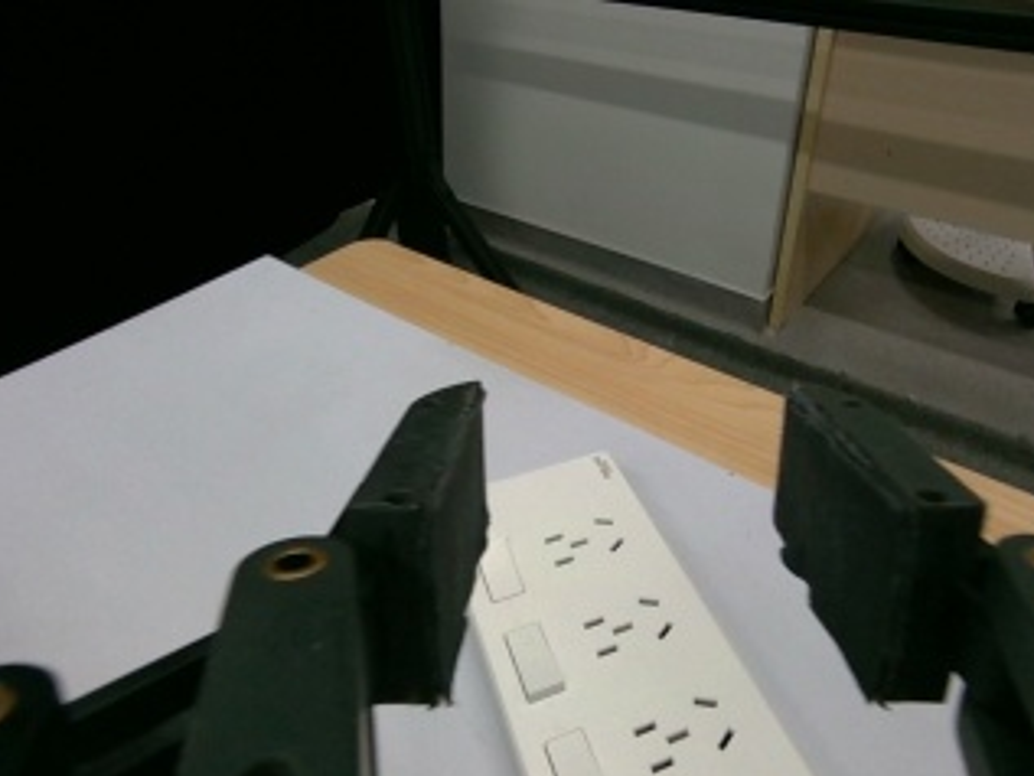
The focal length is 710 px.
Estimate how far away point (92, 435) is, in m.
0.39
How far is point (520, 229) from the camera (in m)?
1.82
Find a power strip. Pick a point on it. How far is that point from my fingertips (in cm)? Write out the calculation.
Where the fingertips would meet: at (628, 445), depth: about 11.2 cm
Power strip: at (634, 705), depth: about 24.1 cm
Ahead = object depth - fingertip depth = 24.1 - 11.2 = 12.9 cm
Right of the fingertips: about 1.3 cm
Down from the fingertips: about 9.9 cm
Straight-line distance = sqrt(ahead^2 + right^2 + down^2) = sqrt(12.9^2 + 1.3^2 + 9.9^2) = 16.3 cm
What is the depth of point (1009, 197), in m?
1.17
